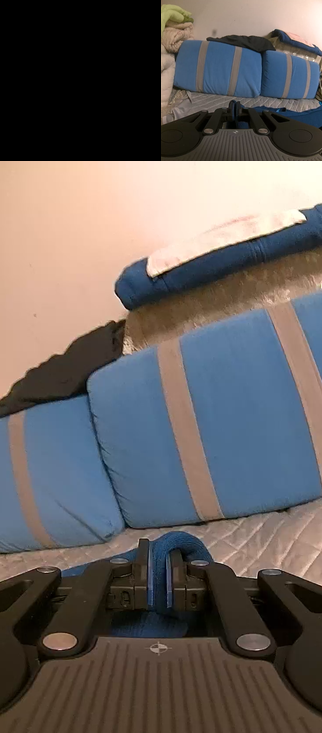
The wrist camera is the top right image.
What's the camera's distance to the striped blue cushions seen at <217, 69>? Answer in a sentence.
The scene depth at the striped blue cushions seen at <217, 69> is 51 centimetres.

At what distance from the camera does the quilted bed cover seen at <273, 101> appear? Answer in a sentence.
The camera is separated from the quilted bed cover seen at <273, 101> by 59 centimetres.

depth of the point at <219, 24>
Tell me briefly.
The scene depth at the point at <219, 24> is 75 centimetres.

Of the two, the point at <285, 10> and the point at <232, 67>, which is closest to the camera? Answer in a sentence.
The nearer to the camera, of the point at <285, 10> and the point at <232, 67>, is the point at <232, 67>.

